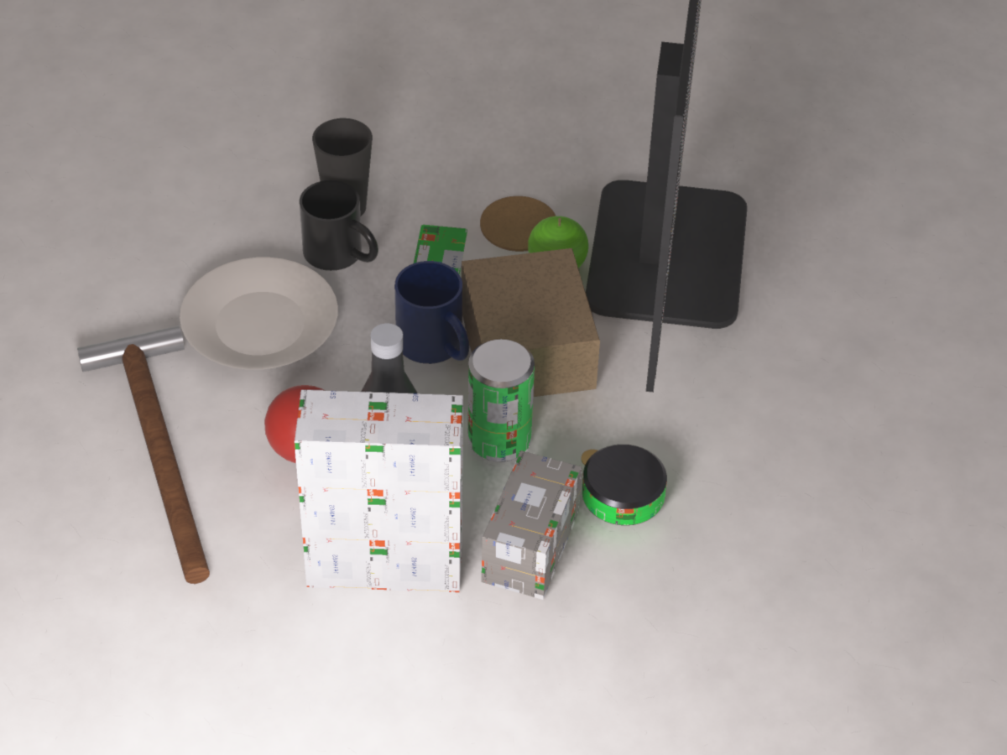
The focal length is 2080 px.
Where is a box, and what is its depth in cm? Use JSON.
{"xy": [534, 315], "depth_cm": 218.5}
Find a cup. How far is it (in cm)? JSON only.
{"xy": [344, 153], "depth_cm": 237.8}
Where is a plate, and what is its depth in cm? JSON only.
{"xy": [258, 313], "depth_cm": 228.0}
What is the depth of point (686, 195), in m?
2.42
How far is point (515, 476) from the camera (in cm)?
204.1
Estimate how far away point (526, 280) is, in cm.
222.0
